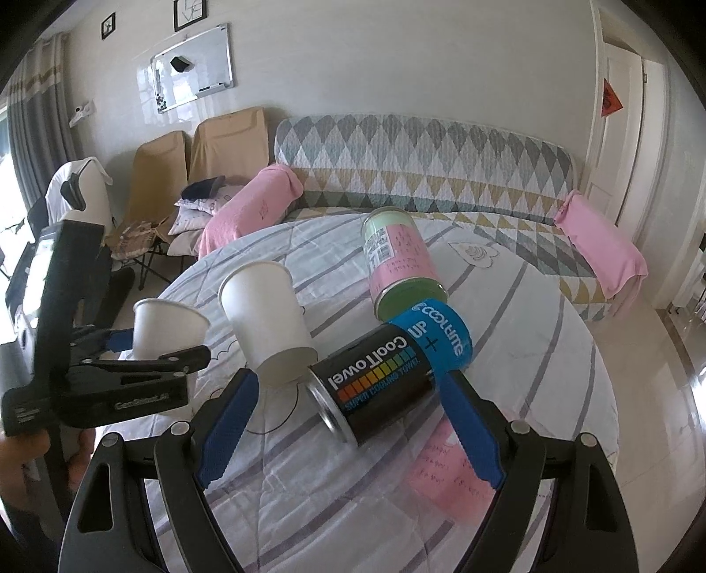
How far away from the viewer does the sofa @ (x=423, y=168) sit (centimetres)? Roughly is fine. I'd estimate 110 cm.
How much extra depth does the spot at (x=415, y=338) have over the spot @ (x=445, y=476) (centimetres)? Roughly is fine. Looks like 6 cm.
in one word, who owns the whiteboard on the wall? unknown
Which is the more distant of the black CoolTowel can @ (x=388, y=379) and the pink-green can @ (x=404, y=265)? The pink-green can is more distant.
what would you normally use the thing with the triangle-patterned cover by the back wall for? sitting on
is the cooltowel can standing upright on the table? no, it's lying on its side.
